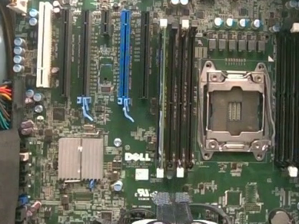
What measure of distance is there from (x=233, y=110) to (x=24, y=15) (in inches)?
9.56

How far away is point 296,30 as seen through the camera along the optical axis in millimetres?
301

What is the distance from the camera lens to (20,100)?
1.012 ft

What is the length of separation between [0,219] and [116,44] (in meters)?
0.196

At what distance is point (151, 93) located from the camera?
1.052ft

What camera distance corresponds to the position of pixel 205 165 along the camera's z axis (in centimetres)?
32.5

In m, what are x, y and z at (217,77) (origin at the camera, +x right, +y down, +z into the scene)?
(0.072, -0.036, 0.316)

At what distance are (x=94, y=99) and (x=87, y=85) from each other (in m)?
0.017

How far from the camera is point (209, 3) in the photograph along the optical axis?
316mm

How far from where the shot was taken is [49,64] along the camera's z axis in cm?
31.4

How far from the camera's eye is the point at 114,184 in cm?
32.3

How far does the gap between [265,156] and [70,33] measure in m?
0.245

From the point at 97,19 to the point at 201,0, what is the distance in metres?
0.112

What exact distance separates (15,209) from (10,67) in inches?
5.60

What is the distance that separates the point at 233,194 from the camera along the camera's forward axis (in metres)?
0.327

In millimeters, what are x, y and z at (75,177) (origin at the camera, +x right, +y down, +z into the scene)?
(-76, 67, 317)

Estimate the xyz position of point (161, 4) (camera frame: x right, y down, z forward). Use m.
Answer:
(0.012, -0.116, 0.316)

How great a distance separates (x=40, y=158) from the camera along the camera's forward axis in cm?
32.4
